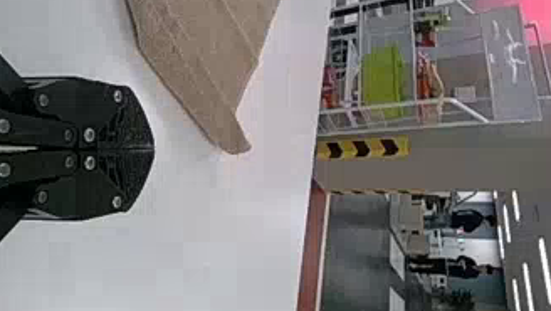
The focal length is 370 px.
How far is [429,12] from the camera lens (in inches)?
76.57

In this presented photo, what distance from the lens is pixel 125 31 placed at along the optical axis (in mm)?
313

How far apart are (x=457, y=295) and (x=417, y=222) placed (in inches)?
277.47

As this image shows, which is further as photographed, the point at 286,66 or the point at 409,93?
the point at 409,93

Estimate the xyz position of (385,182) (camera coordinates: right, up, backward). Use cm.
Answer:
(86.7, -21.1, -288.0)

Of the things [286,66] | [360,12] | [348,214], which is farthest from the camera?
[348,214]

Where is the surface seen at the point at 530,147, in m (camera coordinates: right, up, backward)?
(1.505, 0.050, -2.137)

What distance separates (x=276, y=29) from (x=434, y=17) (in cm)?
169.4

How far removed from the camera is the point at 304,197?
2.175ft

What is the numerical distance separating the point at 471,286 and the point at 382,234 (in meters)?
8.390

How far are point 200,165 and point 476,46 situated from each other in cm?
256.0

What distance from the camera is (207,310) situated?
0.391m

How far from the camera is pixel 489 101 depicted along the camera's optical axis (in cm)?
221.6

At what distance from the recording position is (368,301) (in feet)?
15.520

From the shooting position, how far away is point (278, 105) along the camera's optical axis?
58.0 cm

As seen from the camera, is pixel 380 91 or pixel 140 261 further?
pixel 380 91

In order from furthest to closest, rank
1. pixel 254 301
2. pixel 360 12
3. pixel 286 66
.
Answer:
pixel 360 12
pixel 286 66
pixel 254 301

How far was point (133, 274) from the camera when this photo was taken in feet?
1.008

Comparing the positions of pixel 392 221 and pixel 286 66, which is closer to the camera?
pixel 286 66

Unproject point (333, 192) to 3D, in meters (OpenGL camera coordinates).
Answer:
(0.524, -0.333, -3.318)

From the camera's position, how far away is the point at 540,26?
2.380m

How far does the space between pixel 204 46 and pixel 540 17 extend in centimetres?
285.1

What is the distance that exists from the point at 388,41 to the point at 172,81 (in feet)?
6.611
